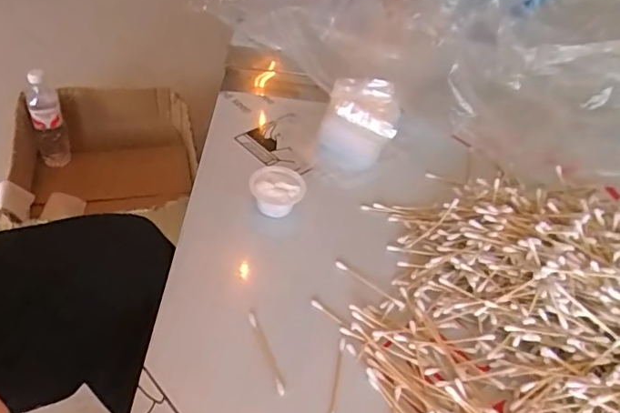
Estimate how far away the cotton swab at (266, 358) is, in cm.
40.1
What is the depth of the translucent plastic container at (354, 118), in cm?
60.4
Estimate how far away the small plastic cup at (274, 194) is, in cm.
51.4
